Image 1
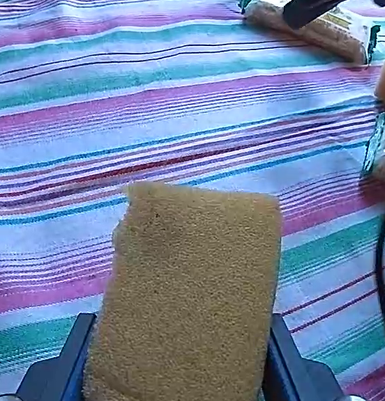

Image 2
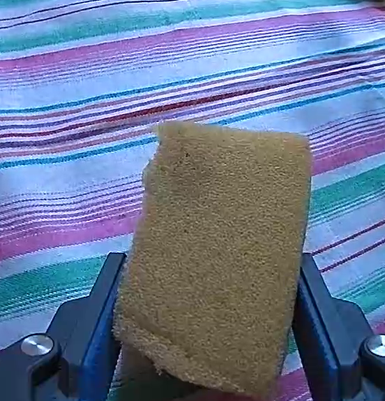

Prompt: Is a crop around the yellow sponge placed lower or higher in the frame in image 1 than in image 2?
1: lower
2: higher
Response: 1: lower

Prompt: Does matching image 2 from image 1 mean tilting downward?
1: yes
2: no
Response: 1: yes

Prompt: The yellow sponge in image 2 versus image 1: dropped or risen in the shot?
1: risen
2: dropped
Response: 1: risen

